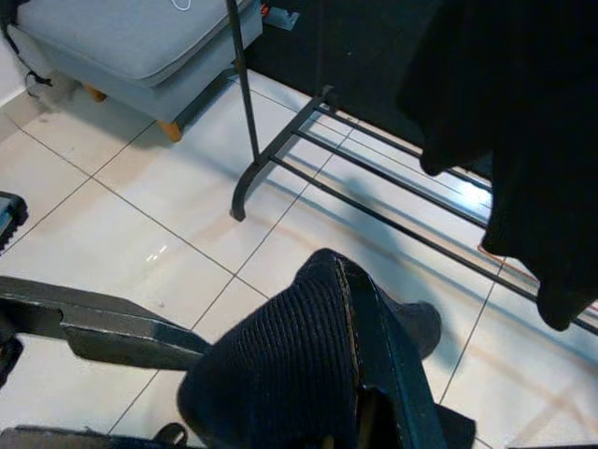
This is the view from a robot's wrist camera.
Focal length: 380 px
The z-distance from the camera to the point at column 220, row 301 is 934 mm.
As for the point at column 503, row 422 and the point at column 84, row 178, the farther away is the point at column 84, row 178.
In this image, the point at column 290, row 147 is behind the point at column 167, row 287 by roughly 181 mm.
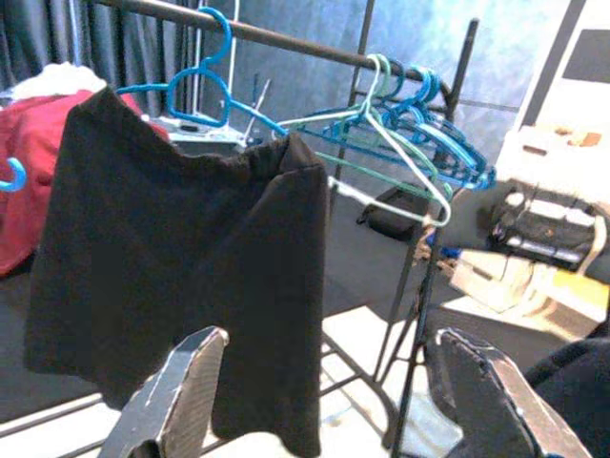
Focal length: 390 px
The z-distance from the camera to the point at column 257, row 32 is 405 mm.
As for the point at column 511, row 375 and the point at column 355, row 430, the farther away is the point at column 355, row 430.
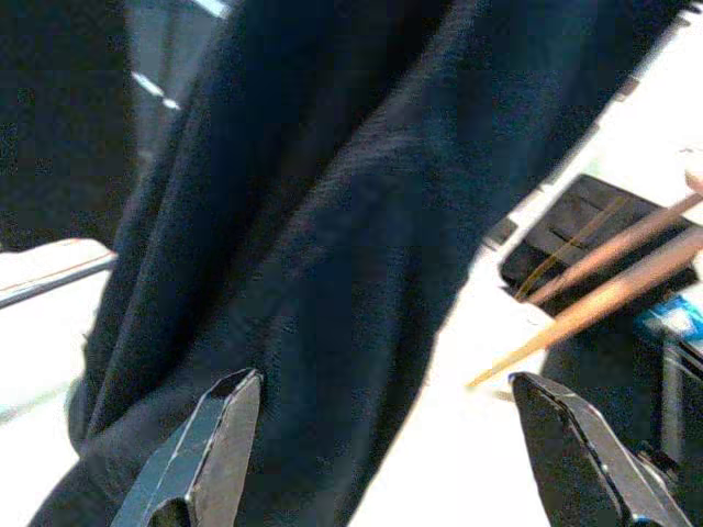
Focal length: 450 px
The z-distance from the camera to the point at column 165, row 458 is 74 mm.
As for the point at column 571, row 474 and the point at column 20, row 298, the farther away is the point at column 20, row 298.
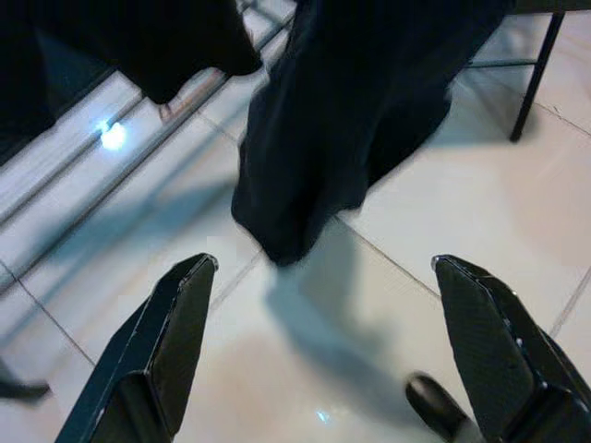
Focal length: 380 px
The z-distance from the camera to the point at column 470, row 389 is 89 mm.
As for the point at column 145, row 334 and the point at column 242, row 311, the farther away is the point at column 242, row 311.
